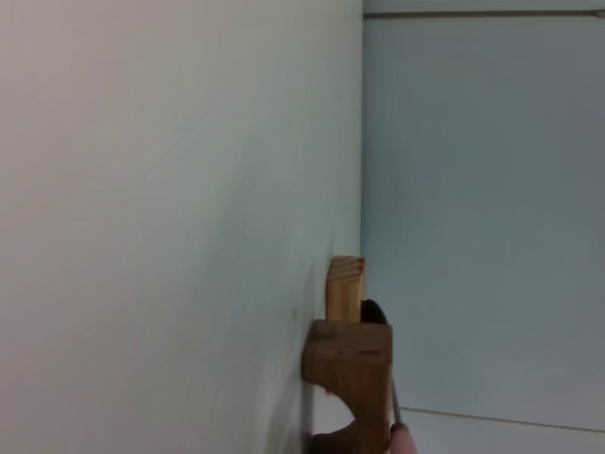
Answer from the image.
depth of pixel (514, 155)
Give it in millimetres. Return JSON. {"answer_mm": 447}
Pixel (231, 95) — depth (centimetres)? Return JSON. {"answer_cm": 10.2}
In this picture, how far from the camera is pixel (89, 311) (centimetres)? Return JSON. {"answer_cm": 5.8}
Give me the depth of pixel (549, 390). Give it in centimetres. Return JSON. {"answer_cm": 54.5}
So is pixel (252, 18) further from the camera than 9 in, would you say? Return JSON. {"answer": false}
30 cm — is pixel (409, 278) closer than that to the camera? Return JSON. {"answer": false}
